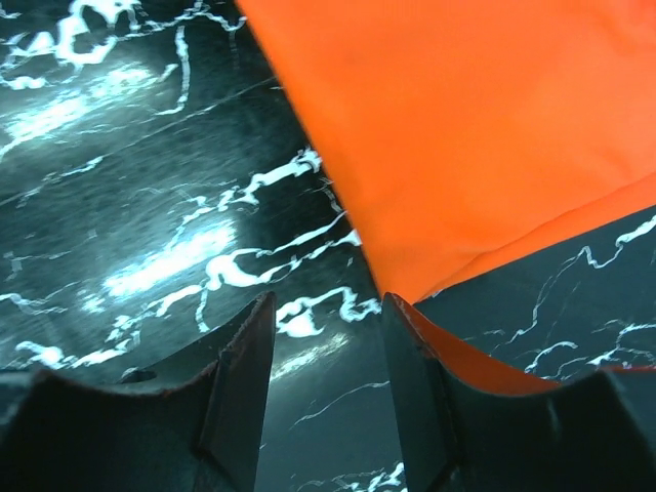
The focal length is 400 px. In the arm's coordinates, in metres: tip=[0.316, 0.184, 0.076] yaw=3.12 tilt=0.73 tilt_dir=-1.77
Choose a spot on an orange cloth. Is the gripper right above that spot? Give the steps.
Orange cloth: pixel (482, 130)
Spot straight below the gripper: (310, 268)
Offset right in the picture ≈ 0.083 m
Offset up in the picture ≈ 0.069 m
Picture right, in the arm's axes = (cos(yaw), sin(yaw)) = (cos(3.12), sin(3.12)) = (-1.000, 0.022)
Picture up, in the arm's axes = (-sin(yaw), cos(yaw)) = (-0.022, -1.000)
Move = offset right × picture right + offset up × picture up = 0.083 × (-1.000, 0.022) + 0.069 × (-0.022, -1.000) = (-0.085, -0.067) m
New position = tip + move = (0.316, 0.184) + (-0.085, -0.067) = (0.231, 0.117) m
Length of the move = √((-0.085)² + (-0.067)²) = 0.108 m
Lined up (within 0.02 m)? 0.108 ≥ 0.02, so no
